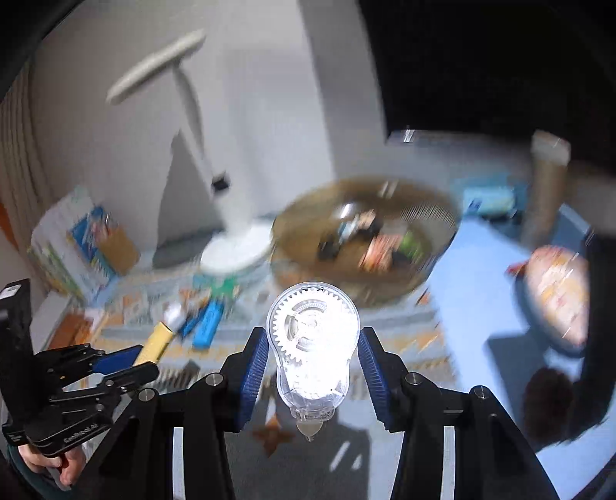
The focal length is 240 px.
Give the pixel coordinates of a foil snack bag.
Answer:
[558,296]

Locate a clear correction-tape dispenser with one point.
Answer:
(313, 346)

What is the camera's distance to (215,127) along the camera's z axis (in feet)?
1.260

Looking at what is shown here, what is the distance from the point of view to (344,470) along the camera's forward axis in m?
0.148

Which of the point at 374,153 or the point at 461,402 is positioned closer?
the point at 461,402

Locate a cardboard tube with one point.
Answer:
[547, 192]

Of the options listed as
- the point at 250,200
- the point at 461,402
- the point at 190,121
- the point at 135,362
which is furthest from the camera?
the point at 250,200

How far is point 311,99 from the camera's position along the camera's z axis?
1.138ft

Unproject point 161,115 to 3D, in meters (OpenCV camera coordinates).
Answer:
(-0.322, -0.340, 0.354)

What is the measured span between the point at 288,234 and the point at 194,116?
0.271 metres

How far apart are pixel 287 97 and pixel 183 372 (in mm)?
474

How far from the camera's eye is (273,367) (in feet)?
0.806

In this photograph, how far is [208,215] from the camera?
1.711ft

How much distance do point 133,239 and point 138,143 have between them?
1.006ft

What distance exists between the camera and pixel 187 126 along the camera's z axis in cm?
37.9

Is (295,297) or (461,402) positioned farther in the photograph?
(295,297)

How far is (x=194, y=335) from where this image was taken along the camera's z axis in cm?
30.5

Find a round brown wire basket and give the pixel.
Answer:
[435,215]

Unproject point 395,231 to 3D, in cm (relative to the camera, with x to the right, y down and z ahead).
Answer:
(13.2, -6.4, 34.9)

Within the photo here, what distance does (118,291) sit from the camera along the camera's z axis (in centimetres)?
46.5

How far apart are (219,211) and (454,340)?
43.8cm
